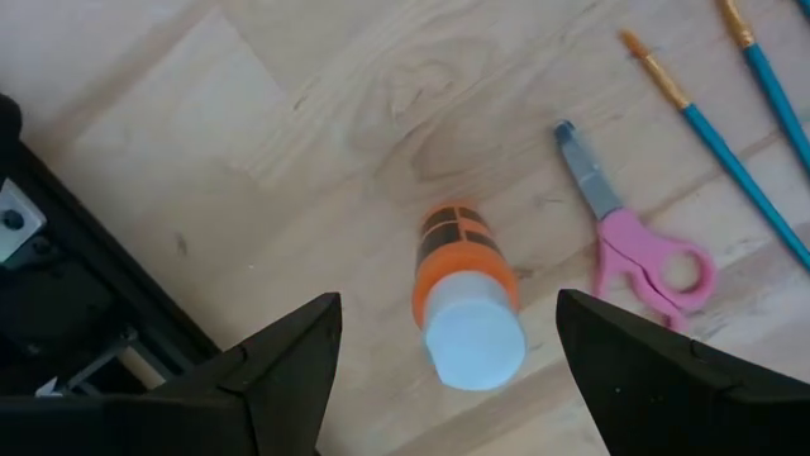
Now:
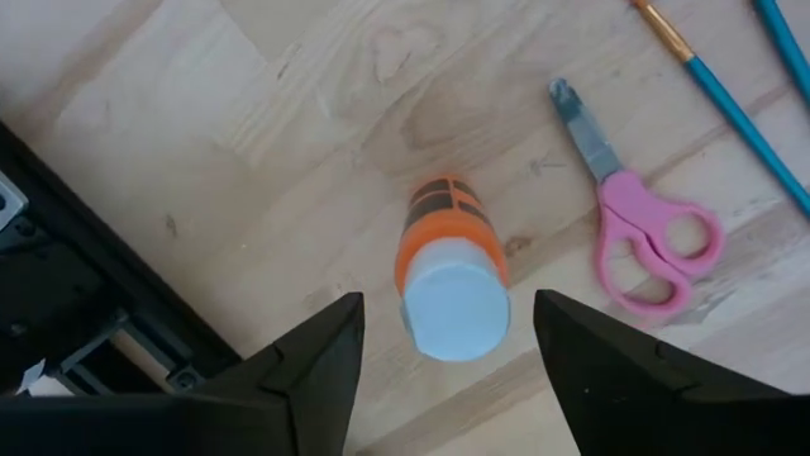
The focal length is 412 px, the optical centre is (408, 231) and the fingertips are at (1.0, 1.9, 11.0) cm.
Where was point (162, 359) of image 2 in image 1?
[169, 377]
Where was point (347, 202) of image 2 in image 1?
[358, 228]
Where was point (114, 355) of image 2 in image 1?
[122, 373]
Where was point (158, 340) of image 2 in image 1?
[166, 359]
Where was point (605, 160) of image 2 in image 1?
[605, 198]
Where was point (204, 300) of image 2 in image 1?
[211, 320]
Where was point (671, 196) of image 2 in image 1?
[667, 234]
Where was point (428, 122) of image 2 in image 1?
[438, 155]
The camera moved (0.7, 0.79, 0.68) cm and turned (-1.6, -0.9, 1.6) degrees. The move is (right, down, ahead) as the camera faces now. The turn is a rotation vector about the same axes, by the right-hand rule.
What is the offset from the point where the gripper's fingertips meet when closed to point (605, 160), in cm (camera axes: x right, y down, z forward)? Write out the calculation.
Match in image 1: (605, 198)
Lens distortion: small
Corrected for the turn = (605, 198) rotated by (1.6, 0.9, -1.6) degrees = (612, 180)
Parallax in y = 180 - 160 = 20 px
Pixels from centre = 180 - 231 = -51 px
Depth = (focal length * move down - pixels from centre * move ahead) / parallax = (412 * 0.79 - (-51) * 0.68) / 20 = (325.48 - (-34.68)) / 20 = 360.16 / 20 = 18.0 cm
Right of the camera = (x - centre x) * depth / focal length = (605 - 408) * 18.0 / 412 = 8.6 cm
Down from the camera = (y - centre y) * depth / focal length = (160 - 231) * 18.0 / 412 = -3.1 cm
From the fingertips = (right, down, depth) - fingertips = (8.6, -3.1, 18.0) - (1.0, 1.9, 11.0) = (7.6, -5.0, 7.0) cm
Between the fingers? no
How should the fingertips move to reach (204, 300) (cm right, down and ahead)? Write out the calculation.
Match in image 1: (211, 320)
Lens distortion: small
Corrected for the turn = (211, 320) rotated by (1.6, 0.9, -1.6) degrees = (222, 313)
Parallax in x = 222 - 204 = 18 px
Pixels from centre = 222 - 408 = -186 px
Depth = (focal length * move right - pixels from centre * move ahead) / parallax = (412 * 0.7 - (-186) * 0.68) / 18 = (288.4 - (-126.48)) / 18 = 414.88 / 18 = 23.0 cm
Right of the camera = (x - centre x) * depth / focal length = (204 - 408) * 23.0 / 412 = -11.4 cm
Down from the camera = (y - centre y) * depth / focal length = (300 - 231) * 23.0 / 412 = 3.9 cm
From the fingertips = (right, down, depth) - fingertips = (-11.4, 3.9, 23.0) - (1.0, 1.9, 11.0) = (-12.4, 2.0, 12.0) cm
Between the fingers? no
